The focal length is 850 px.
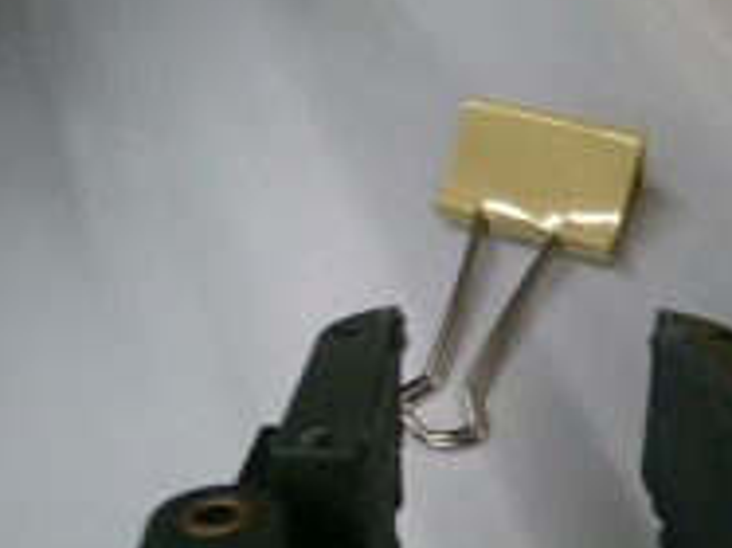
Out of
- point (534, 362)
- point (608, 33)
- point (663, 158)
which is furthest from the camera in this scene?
point (608, 33)

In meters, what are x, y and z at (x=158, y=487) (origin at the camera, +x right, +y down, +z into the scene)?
(-0.043, 0.045, 0.180)

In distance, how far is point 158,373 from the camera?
0.195 m

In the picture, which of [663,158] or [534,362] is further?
[663,158]

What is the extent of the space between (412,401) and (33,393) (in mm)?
89

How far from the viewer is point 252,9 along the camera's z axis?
0.854ft

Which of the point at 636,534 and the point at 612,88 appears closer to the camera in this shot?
the point at 636,534

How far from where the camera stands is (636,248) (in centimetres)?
18.6

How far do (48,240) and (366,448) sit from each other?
17.3 cm

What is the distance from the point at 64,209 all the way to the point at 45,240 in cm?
1.0

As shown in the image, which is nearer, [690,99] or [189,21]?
[690,99]

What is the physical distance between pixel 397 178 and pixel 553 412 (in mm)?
74

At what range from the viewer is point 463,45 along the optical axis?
23.4 cm

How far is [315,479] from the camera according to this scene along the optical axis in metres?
0.073

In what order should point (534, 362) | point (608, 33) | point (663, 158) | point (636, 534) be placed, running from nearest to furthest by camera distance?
1. point (636, 534)
2. point (534, 362)
3. point (663, 158)
4. point (608, 33)

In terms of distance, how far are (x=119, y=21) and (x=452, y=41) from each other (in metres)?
0.105

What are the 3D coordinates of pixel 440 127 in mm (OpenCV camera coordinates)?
(19, -37, 219)

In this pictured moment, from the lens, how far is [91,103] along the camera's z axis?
25.1 cm

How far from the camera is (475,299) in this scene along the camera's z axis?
7.38 inches

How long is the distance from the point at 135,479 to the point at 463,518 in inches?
2.77

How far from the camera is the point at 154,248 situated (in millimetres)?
216

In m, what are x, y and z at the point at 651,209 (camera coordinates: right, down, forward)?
(0.066, -0.015, 0.191)

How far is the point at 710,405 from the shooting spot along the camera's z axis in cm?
8.1
